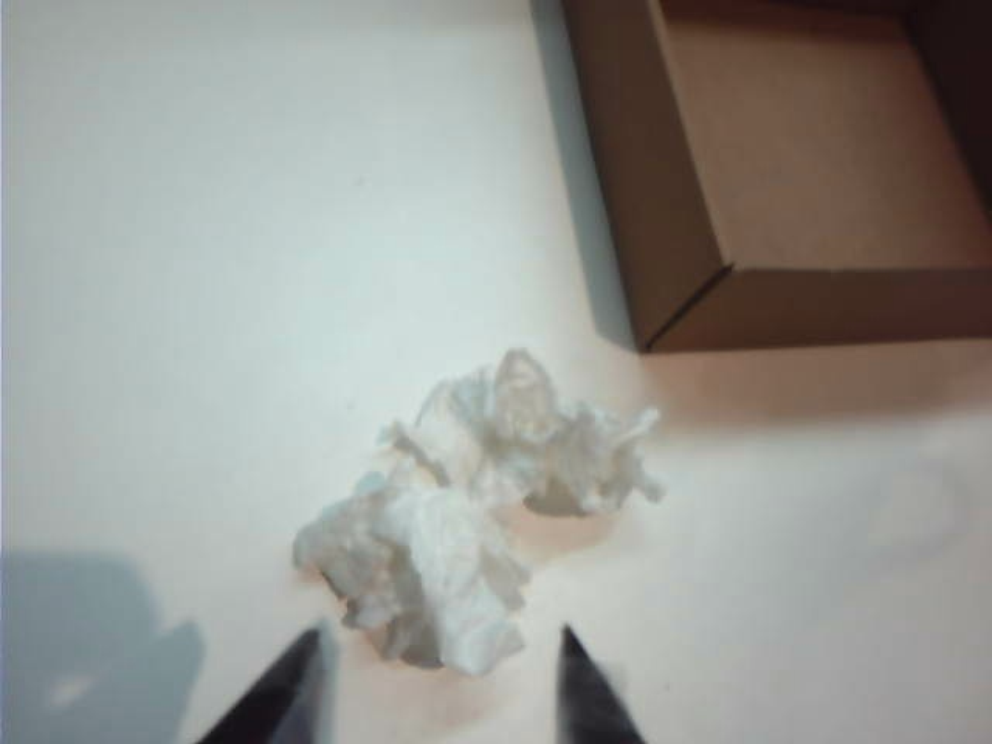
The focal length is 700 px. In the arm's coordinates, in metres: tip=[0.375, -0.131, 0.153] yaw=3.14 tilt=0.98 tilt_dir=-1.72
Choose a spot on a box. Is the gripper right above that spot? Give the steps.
Box: at (794, 151)
Spot straight below the gripper: (381, 688)
Error right in the image ~ 0.162 m
Error up in the image ~ 0.227 m
Image right, in the arm's axes = (cos(yaw), sin(yaw)) = (cos(3.14), sin(3.14)) = (-1.000, 0.002)
Image up, in the arm's axes = (-sin(yaw), cos(yaw)) = (-0.002, -1.000)
Move = error right * image right + error up * image up = 0.162 * (-1.000, 0.002) + 0.227 * (-0.002, -1.000) = (-0.162, -0.227) m
New position = tip + move = (0.375, -0.131) + (-0.162, -0.227) = (0.213, -0.358) m
Length of the move = sqrt((-0.162)**2 + (-0.227)**2) = 0.279 m
Lined up (within 0.02 m)? 0.279 >= 0.02, so no
